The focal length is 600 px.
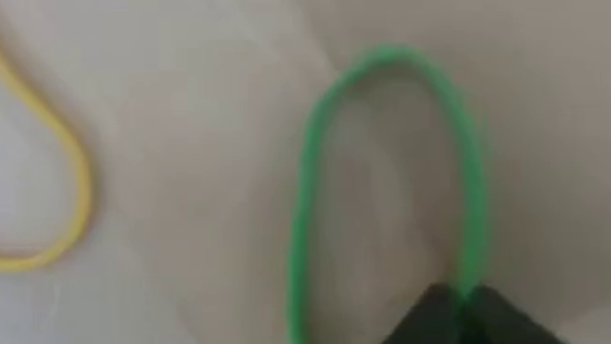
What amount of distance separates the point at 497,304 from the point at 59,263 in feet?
0.233

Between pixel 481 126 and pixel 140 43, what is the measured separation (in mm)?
52

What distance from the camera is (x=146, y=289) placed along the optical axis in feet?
0.330

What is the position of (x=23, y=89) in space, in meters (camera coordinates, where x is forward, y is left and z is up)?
(0.098, 0.042, 0.012)

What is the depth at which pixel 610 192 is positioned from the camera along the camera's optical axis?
0.286ft

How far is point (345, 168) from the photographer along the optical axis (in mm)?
93

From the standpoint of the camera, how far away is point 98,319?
102 mm

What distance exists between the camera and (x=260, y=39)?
3.62 inches

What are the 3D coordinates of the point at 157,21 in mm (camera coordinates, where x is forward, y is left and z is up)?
(94, 21, 22)

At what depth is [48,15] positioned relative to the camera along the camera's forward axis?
96mm

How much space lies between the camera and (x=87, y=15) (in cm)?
9.5

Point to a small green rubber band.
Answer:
(359, 98)

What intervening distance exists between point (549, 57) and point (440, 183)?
25 mm

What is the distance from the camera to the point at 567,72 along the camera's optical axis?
86 mm

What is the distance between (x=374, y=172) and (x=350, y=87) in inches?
0.52
